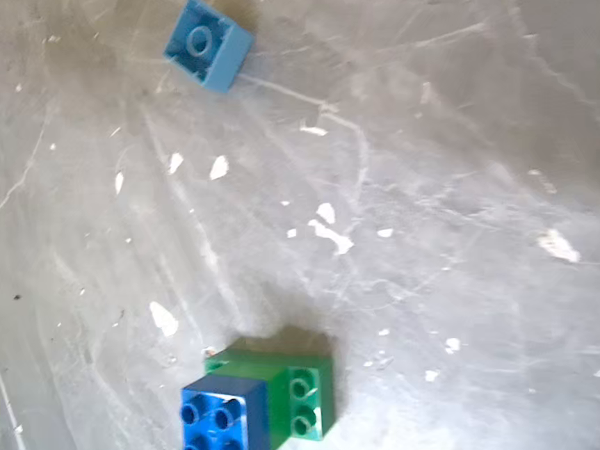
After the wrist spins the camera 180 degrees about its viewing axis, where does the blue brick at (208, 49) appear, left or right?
right

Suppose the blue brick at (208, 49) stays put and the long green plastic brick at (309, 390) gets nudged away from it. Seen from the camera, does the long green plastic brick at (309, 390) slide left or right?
right

